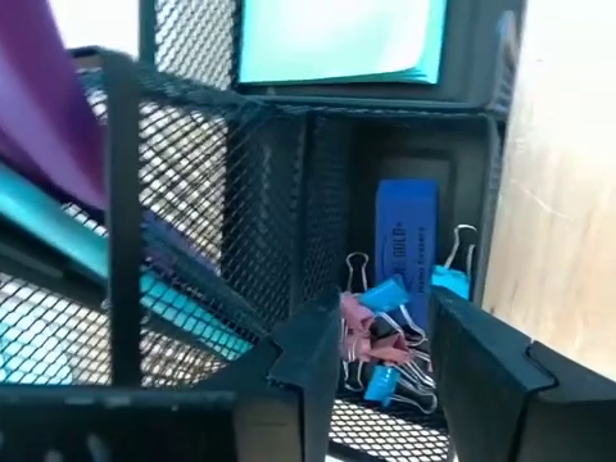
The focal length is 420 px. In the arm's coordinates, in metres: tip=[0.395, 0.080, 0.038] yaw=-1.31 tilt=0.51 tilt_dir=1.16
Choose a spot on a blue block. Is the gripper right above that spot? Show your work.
Blue block: pixel (407, 238)
Going straight down, the gripper lands at: (414, 284)
Gap right in the picture ≈ -0.002 m
Gap up in the picture ≈ 0.016 m
Picture right, in the arm's axes = (cos(yaw), sin(yaw)) = (cos(-1.31), sin(-1.31)) = (0.258, -0.966)
Picture up, in the arm's axes = (-sin(yaw), cos(yaw)) = (0.966, 0.258)
Move = gap right × picture right + gap up × picture up = -0.002 × (0.258, -0.966) + 0.016 × (0.966, 0.258) = (0.015, 0.006) m
New position = tip + move = (0.395, 0.080) + (0.015, 0.006) = (0.410, 0.086) m
Length of the move = √(0.015² + 0.006²) = 0.016 m
Lined up (within 0.02 m)? 0.016 < 0.02, so yes
